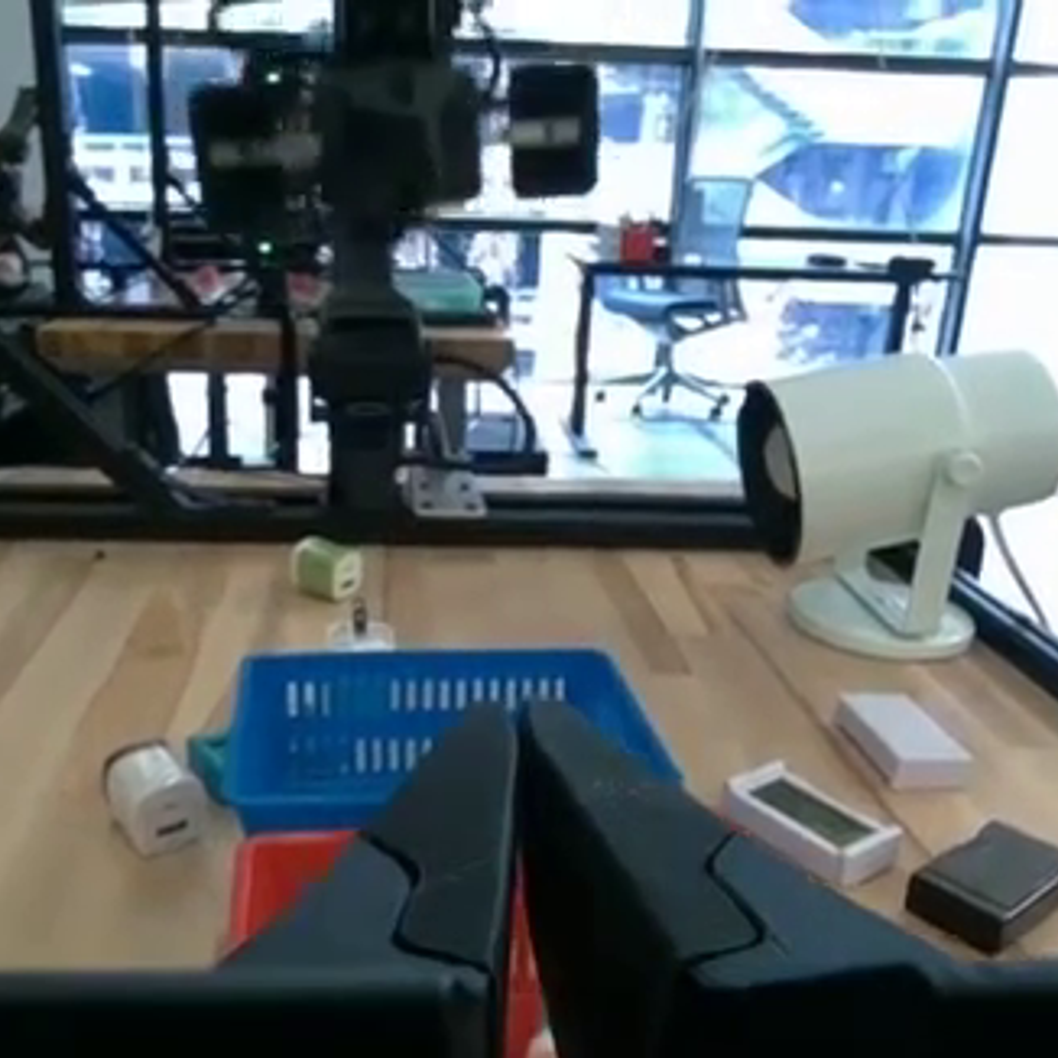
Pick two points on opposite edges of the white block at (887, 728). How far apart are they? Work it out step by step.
Physical size ≈ 5.9 cm
Edges: (854, 695), (946, 787)
Size in pixels = √((946 − 854)² + (787 − 695)²) = 130 px
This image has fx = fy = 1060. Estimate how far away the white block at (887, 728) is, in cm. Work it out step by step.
Depth = focal length × physical size ÷ size in pixels = 1060 × 5.9 ÷ 130 = 48.1 cm
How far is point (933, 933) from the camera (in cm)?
37.3
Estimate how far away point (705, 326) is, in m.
3.896
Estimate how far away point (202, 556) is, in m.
0.700
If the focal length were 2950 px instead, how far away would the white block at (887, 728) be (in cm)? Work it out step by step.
Depth = focal length × physical size ÷ size in pixels = 2950 × 5.9 ÷ 130 = 133.9 cm
